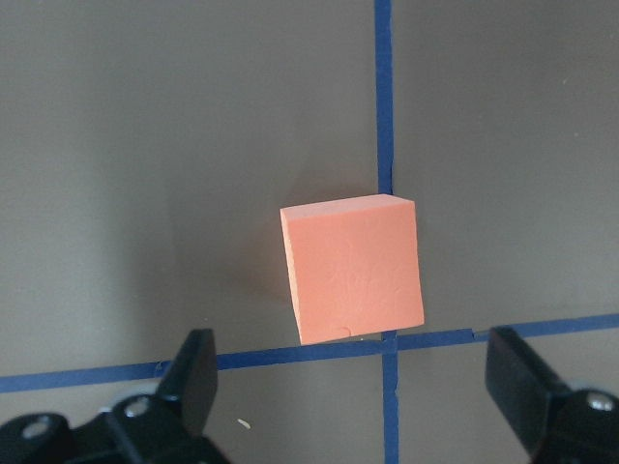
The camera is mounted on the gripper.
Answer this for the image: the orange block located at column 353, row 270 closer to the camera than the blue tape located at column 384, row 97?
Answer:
yes
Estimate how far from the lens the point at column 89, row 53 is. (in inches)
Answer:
Around 9.5 inches.
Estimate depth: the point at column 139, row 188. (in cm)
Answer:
Somewhere near 25.4 centimeters.
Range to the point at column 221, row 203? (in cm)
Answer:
26.1 centimeters, roughly.
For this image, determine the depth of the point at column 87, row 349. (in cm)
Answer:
The depth is 26.5 centimeters.
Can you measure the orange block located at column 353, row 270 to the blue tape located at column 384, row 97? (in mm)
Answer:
Around 109 millimeters, point to point.
